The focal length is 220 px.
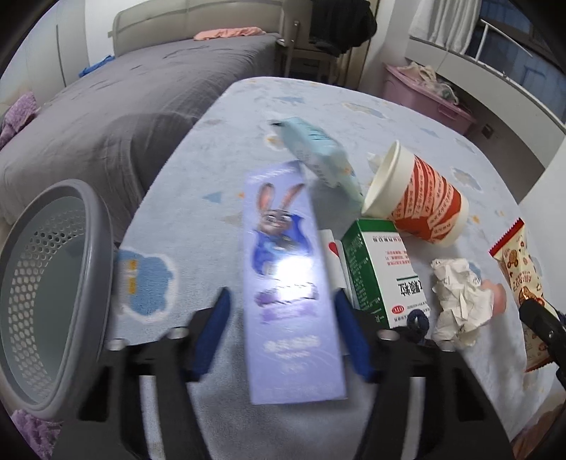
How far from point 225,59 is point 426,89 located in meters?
0.981

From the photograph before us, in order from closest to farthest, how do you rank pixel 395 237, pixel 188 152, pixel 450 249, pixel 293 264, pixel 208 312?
pixel 208 312 → pixel 293 264 → pixel 395 237 → pixel 450 249 → pixel 188 152

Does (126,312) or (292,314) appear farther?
(126,312)

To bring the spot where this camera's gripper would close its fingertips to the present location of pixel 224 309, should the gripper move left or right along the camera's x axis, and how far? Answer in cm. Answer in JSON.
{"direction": "left", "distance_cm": 2.9}

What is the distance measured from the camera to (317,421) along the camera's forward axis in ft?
0.309

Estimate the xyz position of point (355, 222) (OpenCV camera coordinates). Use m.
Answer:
(0.050, -0.010, 0.144)

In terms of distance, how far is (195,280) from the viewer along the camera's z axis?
0.454 feet

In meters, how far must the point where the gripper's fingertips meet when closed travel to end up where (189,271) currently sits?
0.068

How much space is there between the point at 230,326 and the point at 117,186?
272mm

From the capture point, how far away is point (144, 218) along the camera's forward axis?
16.2 cm

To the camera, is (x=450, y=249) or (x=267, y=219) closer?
(x=267, y=219)

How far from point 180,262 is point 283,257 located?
8.2cm

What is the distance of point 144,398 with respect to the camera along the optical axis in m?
0.086

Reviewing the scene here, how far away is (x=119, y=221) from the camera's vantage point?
0.286 metres

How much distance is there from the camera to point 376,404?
1.70 inches

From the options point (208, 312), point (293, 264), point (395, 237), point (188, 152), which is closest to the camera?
point (208, 312)

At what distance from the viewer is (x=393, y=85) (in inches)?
37.36

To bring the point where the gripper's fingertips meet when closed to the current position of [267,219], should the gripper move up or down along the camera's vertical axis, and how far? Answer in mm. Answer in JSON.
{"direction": "up", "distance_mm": 45}

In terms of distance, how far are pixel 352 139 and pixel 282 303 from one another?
24.9 cm

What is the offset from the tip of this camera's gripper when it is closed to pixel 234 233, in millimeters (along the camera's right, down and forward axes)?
(-37, -38, 32)

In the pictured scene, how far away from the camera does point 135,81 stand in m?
0.309

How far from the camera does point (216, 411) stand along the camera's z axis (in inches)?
3.65

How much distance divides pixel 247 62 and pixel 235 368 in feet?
2.399

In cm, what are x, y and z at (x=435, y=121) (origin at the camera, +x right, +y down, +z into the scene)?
(40.6, -30.6, 41.1)

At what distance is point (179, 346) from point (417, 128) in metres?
0.493

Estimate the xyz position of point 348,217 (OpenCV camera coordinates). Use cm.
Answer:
(5.7, -1.7, 18.3)

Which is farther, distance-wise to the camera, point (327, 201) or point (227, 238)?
point (327, 201)
